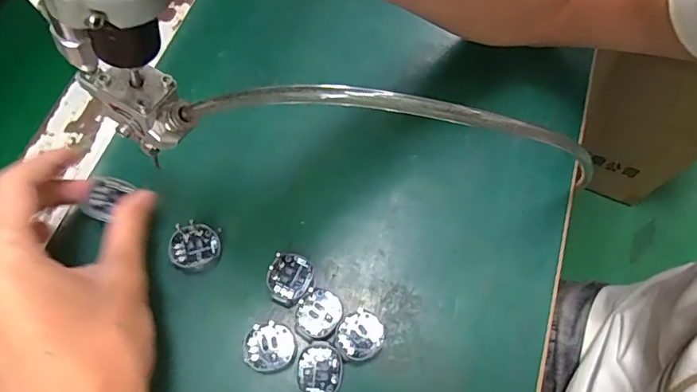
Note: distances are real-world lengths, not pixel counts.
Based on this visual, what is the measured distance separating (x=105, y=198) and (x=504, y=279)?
238 millimetres

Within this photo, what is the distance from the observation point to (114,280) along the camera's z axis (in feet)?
0.76

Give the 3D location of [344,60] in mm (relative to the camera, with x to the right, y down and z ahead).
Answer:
(-3, -97, 353)

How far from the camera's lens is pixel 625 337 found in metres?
0.41

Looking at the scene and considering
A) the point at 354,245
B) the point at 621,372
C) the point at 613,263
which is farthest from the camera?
the point at 613,263

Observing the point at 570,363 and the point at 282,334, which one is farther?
the point at 570,363

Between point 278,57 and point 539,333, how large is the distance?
24.8 centimetres

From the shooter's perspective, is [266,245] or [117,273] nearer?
[117,273]

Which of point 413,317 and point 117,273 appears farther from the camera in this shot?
point 413,317

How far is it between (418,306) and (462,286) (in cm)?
3.0

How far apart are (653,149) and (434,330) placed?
0.93 meters

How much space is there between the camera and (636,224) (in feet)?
3.87

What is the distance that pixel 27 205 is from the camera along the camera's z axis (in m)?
0.22

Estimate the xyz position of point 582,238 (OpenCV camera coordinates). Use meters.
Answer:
(0.580, 0.105, 1.220)

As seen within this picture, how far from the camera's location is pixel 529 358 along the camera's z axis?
0.27 meters

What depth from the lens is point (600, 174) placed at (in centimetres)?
108.1

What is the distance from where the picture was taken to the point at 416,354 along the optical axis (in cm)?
27.7

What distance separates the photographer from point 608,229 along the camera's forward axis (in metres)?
1.20

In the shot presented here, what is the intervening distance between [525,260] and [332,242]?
11.8 cm

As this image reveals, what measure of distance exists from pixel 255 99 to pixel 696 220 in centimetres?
129.6

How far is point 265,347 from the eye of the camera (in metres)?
0.27

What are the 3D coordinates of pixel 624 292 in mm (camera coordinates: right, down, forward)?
(269, 93, 480)

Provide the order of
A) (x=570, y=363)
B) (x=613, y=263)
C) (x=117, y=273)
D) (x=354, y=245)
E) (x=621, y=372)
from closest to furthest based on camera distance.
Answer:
(x=117, y=273), (x=354, y=245), (x=621, y=372), (x=570, y=363), (x=613, y=263)
